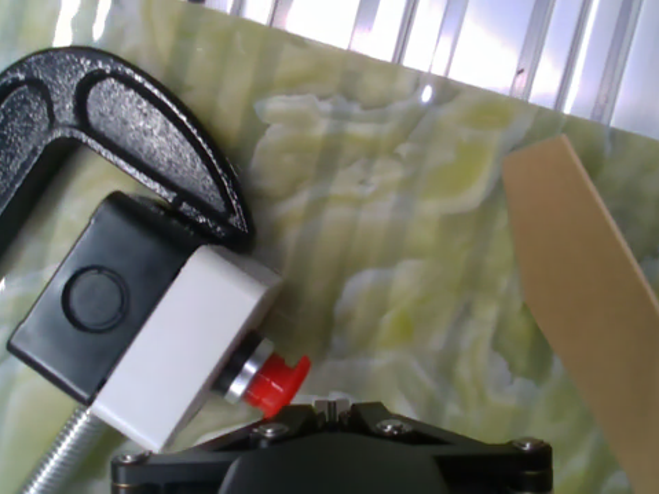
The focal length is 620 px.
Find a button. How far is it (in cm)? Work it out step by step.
Position in the image: (94, 296)
Endpoints: (94, 267), (94, 330)
Size in pixels = 330 - 267 = 63 px
Physical size: about 2.3 cm
Distance = focal length * physical size / size in pixels = 620 * 2.3 / 63 = 22.6 cm
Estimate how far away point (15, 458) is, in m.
0.292
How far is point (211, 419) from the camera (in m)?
0.292
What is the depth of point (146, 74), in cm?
27.7
